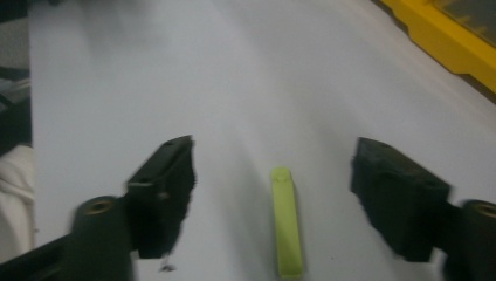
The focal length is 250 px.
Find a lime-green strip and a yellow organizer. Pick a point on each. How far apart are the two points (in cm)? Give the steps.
Lime-green strip: pixel (290, 260), depth ≈ 14.3 cm
Yellow organizer: pixel (466, 54), depth ≈ 19.0 cm
Offset in the image plane ≈ 19.4 cm
Depth offset = 19.0 − 14.3 = 4.7 cm
Distance = √(offset in the image plane² + depth offset²) = √(19.4² + 4.7²) = 20.0 cm
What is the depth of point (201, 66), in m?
0.234
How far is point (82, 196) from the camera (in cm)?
18.2
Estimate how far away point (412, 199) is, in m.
0.068
